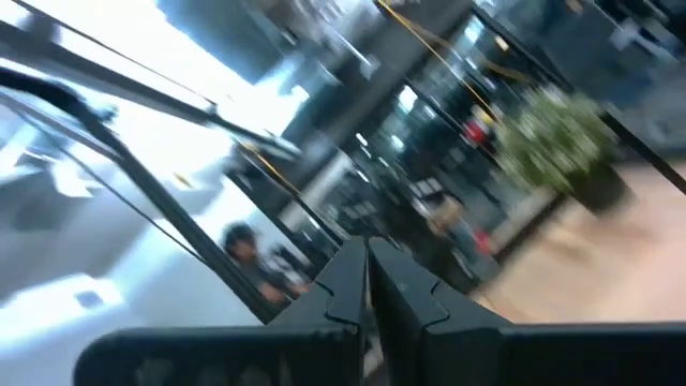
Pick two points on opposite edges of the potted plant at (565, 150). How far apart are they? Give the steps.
True size ≈ 15.0 cm
Edge pixels: (551, 188), (585, 98)
Apparent size = √((585 - 551)² + (188 - 98)²) = 96 px
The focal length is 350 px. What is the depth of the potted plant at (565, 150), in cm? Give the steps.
Depth = focal length · true size / apparent size = 350 · 15.0 / 96 = 54.7 cm
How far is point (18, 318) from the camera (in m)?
2.532
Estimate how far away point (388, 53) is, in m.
4.409
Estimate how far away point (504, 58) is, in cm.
422.3
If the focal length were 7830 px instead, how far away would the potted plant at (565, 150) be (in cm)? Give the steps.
Depth = focal length · true size / apparent size = 7830 · 15.0 / 96 = 1223.4 cm
